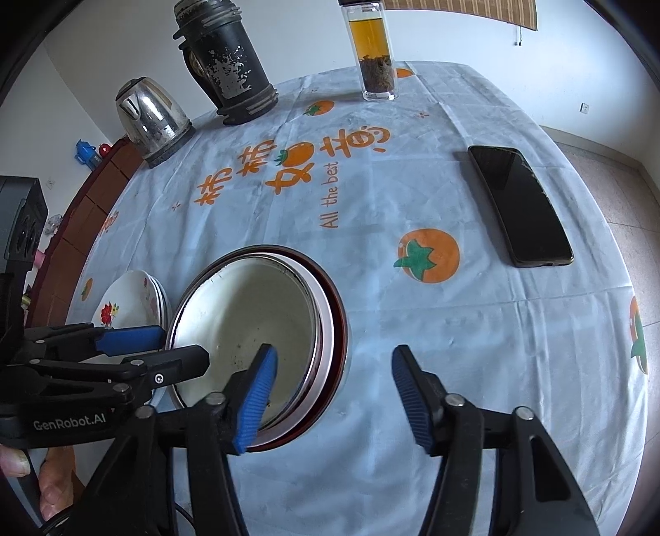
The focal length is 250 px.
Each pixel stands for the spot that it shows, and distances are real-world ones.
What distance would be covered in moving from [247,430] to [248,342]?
0.113 metres

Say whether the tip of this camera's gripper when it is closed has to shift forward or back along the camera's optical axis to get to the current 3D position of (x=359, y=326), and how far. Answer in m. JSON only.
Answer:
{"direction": "forward", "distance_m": 0.057}

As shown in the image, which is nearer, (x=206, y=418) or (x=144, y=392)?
(x=206, y=418)

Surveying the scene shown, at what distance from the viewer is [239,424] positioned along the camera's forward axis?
0.219 ft

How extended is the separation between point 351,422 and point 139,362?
13.7 centimetres

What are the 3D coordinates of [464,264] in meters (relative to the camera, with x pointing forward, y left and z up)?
(0.187, -0.108, 0.016)

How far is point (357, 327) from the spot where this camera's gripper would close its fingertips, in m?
0.060

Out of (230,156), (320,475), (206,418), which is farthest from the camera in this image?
(230,156)

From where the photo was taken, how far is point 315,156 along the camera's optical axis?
0.295m

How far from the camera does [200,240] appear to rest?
0.908 feet

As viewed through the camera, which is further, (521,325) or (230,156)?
(230,156)

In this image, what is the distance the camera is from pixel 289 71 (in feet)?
1.618

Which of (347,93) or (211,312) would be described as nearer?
(211,312)

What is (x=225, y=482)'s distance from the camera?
41 mm

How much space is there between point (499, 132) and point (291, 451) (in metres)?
0.436

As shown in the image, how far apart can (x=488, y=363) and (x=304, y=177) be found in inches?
10.44

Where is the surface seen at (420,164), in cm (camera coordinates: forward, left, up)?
(24.7, -9.7, 13.2)

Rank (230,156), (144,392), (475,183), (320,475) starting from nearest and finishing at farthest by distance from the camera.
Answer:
(144,392), (320,475), (475,183), (230,156)

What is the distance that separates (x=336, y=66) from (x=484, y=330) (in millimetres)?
693

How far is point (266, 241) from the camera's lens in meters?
0.247

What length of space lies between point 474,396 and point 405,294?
93 mm

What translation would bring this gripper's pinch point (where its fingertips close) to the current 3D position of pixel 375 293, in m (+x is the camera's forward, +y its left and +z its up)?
(0.065, -0.032, 0.029)

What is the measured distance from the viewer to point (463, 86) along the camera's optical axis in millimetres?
331

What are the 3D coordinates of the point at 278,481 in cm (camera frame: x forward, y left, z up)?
(14.5, 4.1, -14.9)

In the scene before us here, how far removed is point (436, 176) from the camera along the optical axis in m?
0.235

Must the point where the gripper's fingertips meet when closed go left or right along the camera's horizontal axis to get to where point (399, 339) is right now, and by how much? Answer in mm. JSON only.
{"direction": "right", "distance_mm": 47}

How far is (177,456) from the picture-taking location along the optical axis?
16.5 cm
